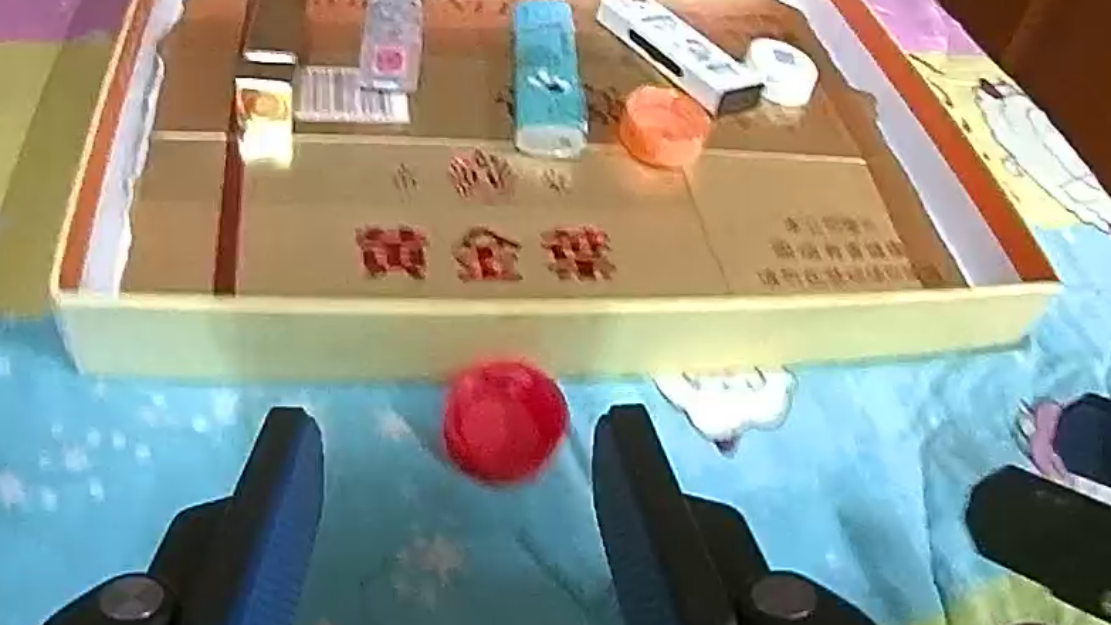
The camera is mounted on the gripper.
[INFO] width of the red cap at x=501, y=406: 3 cm
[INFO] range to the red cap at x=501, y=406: 21 cm
